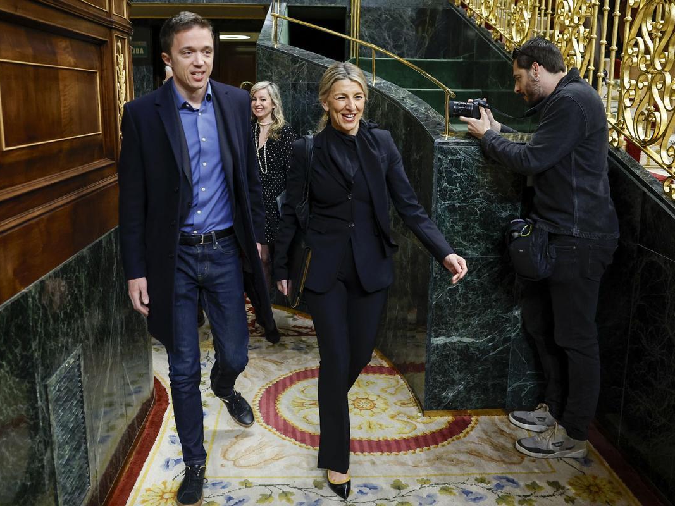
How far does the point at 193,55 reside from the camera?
2532 mm

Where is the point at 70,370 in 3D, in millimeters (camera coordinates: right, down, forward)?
(-941, 414, 2436)

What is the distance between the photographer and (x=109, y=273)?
296 cm

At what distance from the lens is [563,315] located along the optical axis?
10.4ft

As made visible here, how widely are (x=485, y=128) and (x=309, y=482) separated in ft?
6.14

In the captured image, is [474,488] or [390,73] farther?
[390,73]

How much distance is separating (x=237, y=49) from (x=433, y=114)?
6.94 meters

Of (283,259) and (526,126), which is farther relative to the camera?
(526,126)

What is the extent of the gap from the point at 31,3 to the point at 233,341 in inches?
59.9

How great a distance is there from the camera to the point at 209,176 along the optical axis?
2.71m

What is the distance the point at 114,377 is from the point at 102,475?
16.7 inches

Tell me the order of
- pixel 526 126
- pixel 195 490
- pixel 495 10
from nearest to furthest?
pixel 195 490, pixel 526 126, pixel 495 10

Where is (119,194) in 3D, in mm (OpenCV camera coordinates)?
(-832, -223, 2635)

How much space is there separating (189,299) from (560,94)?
1792mm

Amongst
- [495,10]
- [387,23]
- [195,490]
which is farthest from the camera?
[387,23]

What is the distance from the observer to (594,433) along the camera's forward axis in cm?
353

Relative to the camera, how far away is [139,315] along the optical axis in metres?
3.48

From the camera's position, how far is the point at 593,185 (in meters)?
3.04

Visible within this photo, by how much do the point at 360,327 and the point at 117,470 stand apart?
1.26 metres

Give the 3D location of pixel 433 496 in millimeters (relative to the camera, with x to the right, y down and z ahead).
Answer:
(407, 1040, 2961)

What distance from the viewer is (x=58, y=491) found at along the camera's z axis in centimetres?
227

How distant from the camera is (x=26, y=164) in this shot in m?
2.13

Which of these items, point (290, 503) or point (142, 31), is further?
point (142, 31)
